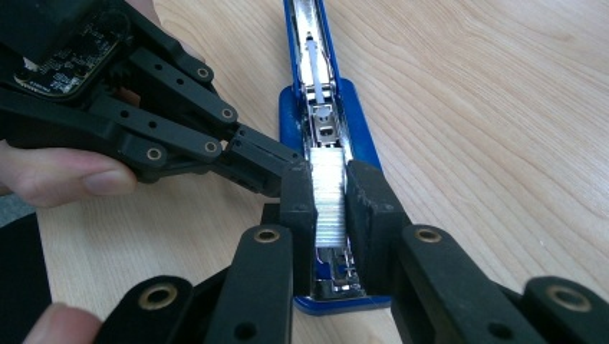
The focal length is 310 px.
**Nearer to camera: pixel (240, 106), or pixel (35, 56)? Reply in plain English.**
Of pixel (240, 106) and pixel (35, 56), the lower depth value goes to pixel (35, 56).

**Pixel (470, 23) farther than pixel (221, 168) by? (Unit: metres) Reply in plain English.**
The difference in camera distance, pixel (470, 23) minus pixel (221, 168), is 0.087 meters.

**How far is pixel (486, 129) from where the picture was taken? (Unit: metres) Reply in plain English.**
Pixel (486, 129) lies at roughly 0.181 meters from the camera.

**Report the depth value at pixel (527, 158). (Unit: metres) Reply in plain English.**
The camera's distance to pixel (527, 158) comes out to 0.170 meters.

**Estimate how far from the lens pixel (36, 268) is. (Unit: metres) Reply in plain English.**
The camera sees pixel (36, 268) at a depth of 0.170 meters.

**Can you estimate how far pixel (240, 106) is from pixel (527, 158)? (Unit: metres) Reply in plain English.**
The 3D distance between pixel (527, 158) and pixel (240, 106) comes to 0.173 meters.

